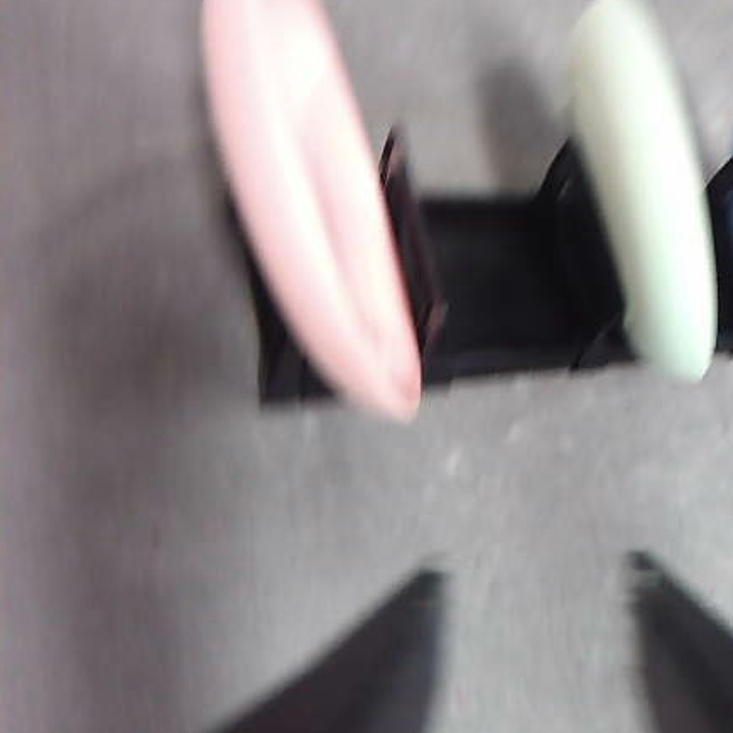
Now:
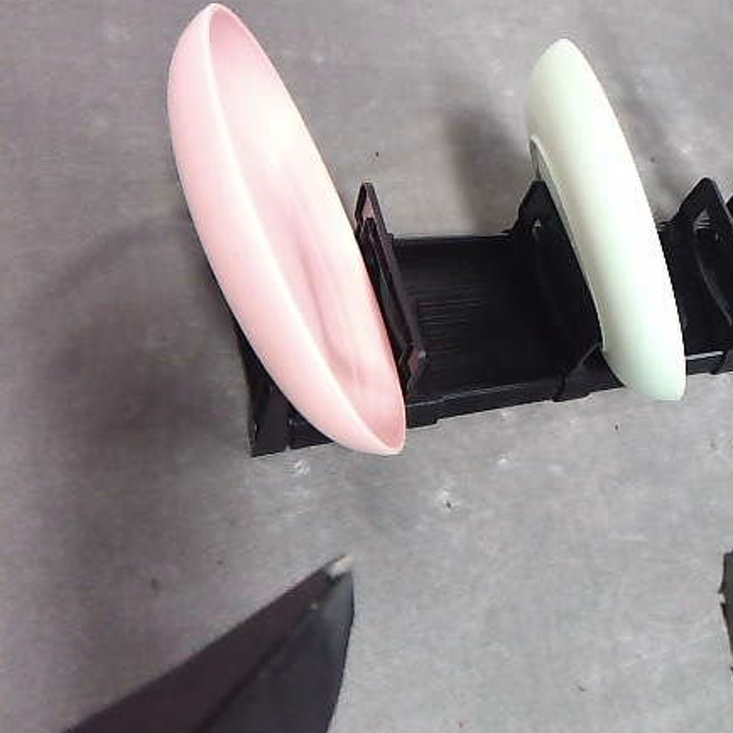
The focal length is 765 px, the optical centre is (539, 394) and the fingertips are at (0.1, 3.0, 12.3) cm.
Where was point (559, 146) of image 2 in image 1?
[604, 103]
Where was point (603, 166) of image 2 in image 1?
[649, 125]
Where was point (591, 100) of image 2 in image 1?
[638, 60]
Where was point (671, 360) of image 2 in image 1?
[700, 335]
